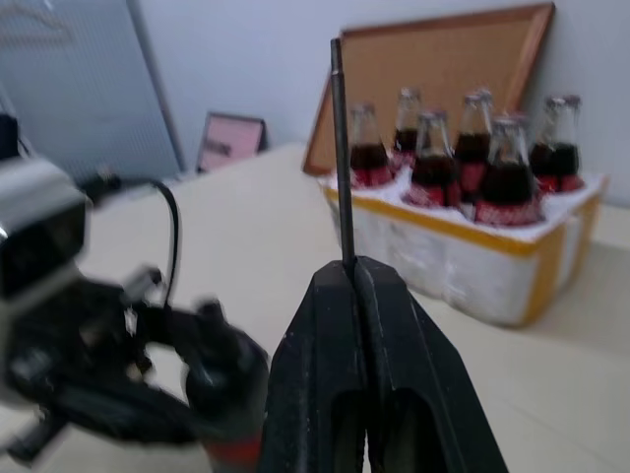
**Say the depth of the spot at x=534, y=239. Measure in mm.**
Approx. 309 mm

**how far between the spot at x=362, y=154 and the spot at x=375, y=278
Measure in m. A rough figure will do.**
Approx. 0.37 m

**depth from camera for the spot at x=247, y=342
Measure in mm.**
Approx. 162 mm

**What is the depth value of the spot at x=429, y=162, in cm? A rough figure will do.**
Approx. 38 cm

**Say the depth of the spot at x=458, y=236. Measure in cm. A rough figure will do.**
Approx. 34 cm

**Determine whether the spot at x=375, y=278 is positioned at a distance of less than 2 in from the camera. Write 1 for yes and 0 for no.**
0

